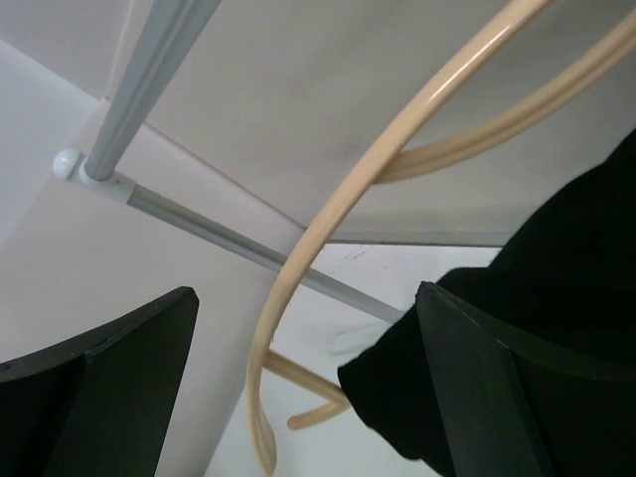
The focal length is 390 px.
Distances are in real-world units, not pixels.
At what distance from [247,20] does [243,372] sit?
799 millimetres

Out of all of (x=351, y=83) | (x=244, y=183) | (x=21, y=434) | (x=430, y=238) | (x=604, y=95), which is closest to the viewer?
(x=21, y=434)

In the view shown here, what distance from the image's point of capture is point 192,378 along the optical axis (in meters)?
0.90

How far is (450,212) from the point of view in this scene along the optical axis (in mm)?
577

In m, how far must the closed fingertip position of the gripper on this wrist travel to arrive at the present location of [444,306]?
0.05

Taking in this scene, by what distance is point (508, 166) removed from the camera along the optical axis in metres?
0.42

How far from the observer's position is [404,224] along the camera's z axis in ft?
2.30

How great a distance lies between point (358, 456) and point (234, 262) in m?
0.53

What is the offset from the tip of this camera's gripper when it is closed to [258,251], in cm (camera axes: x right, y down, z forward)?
(-6.2, -0.8, 28.2)

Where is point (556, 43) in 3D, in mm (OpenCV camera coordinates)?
(165, -139, 272)

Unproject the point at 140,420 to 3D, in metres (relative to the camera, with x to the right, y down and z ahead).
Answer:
(-0.048, 0.048, 0.105)

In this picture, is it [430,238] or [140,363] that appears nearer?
[140,363]

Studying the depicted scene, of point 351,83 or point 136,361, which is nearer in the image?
point 136,361

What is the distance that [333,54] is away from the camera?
389mm

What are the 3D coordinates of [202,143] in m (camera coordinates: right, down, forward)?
(-0.238, -0.198, 0.792)

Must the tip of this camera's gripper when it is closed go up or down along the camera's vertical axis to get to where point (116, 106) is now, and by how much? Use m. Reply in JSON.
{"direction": "up", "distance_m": 0.098}

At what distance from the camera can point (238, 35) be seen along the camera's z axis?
1.411 feet

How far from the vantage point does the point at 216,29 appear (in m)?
0.44

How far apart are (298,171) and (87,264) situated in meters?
0.47

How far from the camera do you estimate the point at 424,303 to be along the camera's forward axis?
5.62 inches

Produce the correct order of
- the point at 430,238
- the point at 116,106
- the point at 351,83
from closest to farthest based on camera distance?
the point at 116,106, the point at 351,83, the point at 430,238

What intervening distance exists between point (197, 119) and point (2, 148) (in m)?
0.38

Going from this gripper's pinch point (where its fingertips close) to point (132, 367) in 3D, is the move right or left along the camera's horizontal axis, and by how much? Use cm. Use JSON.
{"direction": "left", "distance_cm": 4.3}

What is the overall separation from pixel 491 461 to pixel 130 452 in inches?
3.46

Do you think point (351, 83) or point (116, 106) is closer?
point (116, 106)

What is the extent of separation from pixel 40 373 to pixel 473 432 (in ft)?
0.32

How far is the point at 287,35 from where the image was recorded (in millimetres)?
393
